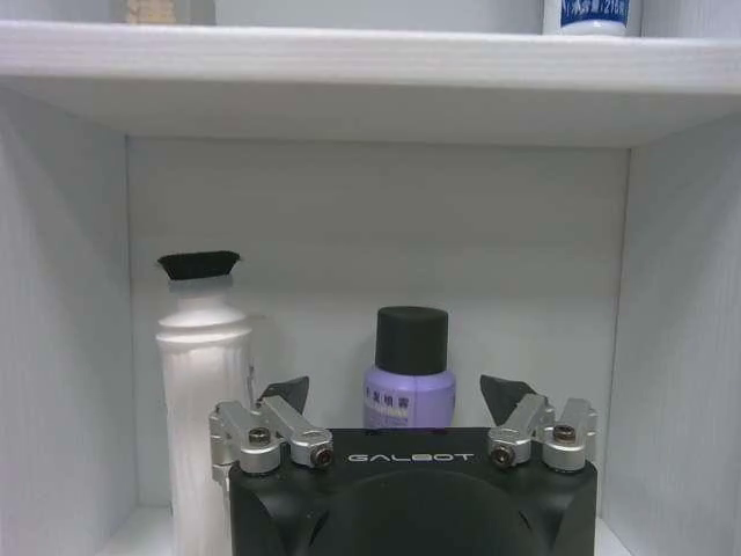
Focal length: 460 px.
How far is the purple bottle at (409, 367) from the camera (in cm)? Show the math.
Physical size ≈ 3.5 cm
Endpoints: (372, 367), (446, 367)
Apparent size = 446 − 372 = 74 px
Distance = focal length × physical size / apparent size = 460 × 3.5 / 74 = 21.8 cm
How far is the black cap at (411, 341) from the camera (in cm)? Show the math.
Physical size ≈ 3.3 cm
Endpoints: (376, 341), (447, 341)
Apparent size = 447 − 376 = 71 px
Distance = focal length × physical size / apparent size = 460 × 3.3 / 71 = 21.4 cm
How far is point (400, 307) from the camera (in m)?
0.23
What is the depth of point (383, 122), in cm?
19.8
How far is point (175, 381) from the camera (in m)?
0.18
